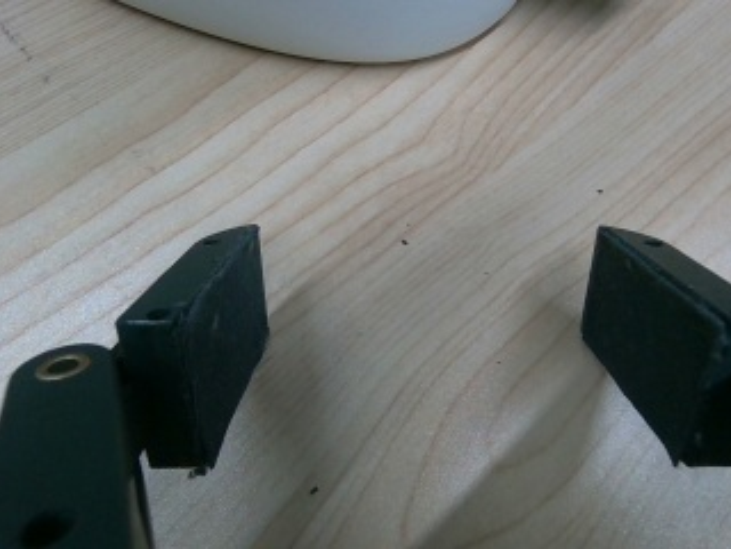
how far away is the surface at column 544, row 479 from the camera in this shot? 91 mm
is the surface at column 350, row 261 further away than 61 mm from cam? yes
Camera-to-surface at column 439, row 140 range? 127 mm
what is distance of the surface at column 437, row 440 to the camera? 95 mm
